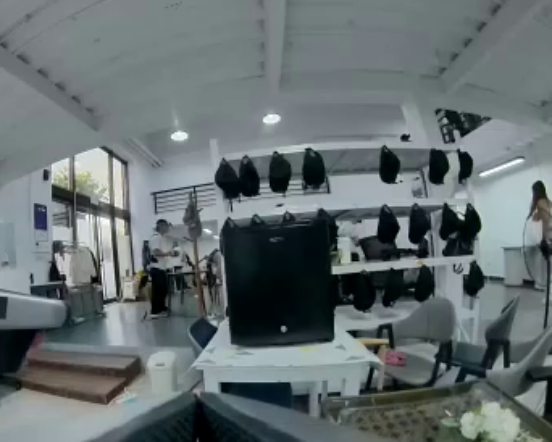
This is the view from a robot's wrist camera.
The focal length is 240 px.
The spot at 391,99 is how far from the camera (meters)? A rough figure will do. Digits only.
2.7
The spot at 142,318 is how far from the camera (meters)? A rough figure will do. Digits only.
3.3
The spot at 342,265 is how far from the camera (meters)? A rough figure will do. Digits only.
1.7
